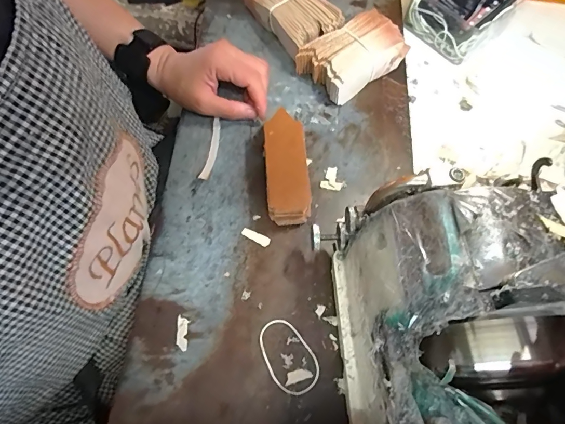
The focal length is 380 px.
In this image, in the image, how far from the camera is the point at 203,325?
32.5 cm

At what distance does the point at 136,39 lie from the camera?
1.242 feet

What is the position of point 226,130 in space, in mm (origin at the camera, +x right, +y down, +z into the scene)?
(-61, -89, 412)

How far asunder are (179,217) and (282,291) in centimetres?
12.3

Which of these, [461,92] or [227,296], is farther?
[461,92]

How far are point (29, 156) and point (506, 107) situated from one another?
1.522 feet

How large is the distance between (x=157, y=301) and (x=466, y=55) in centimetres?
44.5

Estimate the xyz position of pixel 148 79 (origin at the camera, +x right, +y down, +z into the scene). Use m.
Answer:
(-0.141, -0.139, 0.398)

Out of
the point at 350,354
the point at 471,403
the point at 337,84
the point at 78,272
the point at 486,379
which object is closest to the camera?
the point at 471,403

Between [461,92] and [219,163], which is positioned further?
[461,92]

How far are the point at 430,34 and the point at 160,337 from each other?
458 mm

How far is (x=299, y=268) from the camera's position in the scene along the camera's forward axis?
0.352 meters

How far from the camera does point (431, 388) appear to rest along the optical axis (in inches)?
7.80

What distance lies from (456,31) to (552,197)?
297 millimetres

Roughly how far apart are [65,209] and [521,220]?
256mm

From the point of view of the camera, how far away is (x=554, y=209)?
0.227 metres

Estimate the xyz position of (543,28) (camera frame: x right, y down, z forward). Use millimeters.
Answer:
(349, -245, 499)

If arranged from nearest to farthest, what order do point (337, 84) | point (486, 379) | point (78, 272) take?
point (486, 379)
point (78, 272)
point (337, 84)

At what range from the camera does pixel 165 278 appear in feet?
1.122

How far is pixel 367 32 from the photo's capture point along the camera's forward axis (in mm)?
415

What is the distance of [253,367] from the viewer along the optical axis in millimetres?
312

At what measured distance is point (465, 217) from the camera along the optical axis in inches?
8.57

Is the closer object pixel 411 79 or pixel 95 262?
pixel 95 262
